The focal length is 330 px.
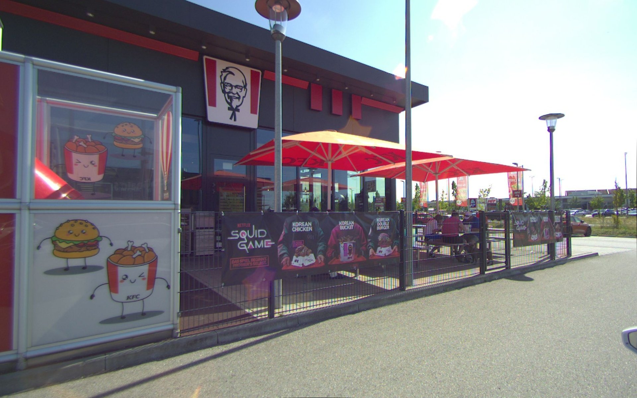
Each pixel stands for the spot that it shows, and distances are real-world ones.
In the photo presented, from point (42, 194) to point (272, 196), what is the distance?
2347mm

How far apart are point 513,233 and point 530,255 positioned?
2.07 metres

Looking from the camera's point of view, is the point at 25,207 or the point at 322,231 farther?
the point at 322,231

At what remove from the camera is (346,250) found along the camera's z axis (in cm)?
469

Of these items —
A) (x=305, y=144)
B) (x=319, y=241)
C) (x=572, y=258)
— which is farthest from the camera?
(x=572, y=258)

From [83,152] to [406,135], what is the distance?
187 inches

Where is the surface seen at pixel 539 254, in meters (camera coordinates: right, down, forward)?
(6.23, 1.45, 9.32)

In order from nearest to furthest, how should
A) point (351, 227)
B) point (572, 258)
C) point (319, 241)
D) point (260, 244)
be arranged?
1. point (260, 244)
2. point (319, 241)
3. point (351, 227)
4. point (572, 258)

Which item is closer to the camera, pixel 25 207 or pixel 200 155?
pixel 25 207

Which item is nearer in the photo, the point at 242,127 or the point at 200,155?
the point at 200,155

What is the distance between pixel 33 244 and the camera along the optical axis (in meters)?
2.80

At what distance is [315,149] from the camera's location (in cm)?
894

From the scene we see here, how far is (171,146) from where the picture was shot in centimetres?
342

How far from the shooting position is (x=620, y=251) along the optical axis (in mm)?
10824

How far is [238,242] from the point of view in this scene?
3.79m

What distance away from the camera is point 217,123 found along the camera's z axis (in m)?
10.5

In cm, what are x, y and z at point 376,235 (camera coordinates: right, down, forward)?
(85, 51, 507)

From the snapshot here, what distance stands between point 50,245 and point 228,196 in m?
39.7

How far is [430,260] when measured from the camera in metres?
8.07

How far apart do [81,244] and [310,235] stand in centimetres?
247

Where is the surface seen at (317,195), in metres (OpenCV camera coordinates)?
(-0.64, -0.93, 56.10)

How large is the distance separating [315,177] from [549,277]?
1125 cm

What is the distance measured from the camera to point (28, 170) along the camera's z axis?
2930mm
